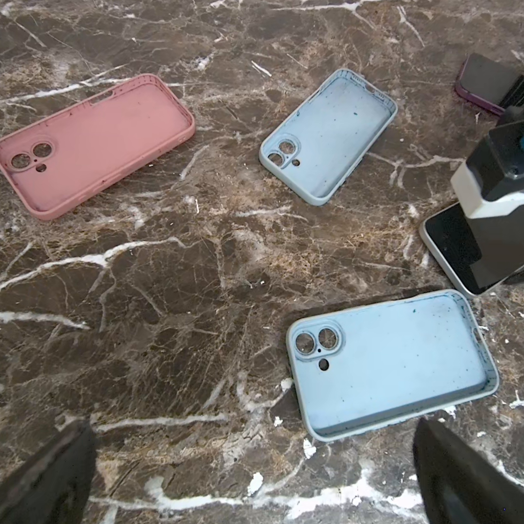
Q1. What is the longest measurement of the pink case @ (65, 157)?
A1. roughly 151 millimetres

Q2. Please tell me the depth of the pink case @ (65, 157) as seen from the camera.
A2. roughly 260 millimetres

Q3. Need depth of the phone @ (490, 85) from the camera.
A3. roughly 355 millimetres

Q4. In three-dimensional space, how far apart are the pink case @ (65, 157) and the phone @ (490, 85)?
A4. roughly 436 millimetres

